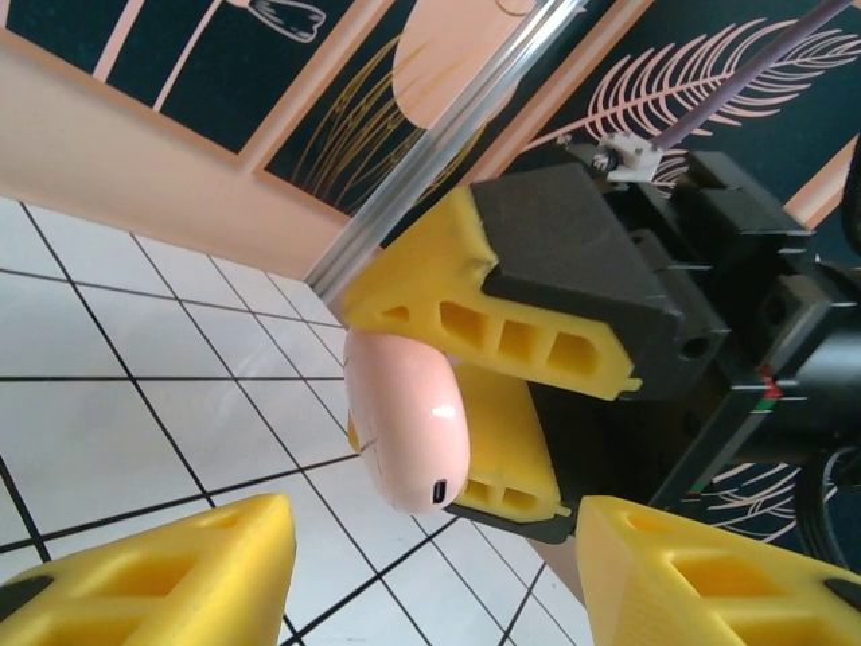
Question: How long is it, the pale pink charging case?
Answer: roughly 1.6 in

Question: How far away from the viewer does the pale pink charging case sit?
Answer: roughly 4.4 in

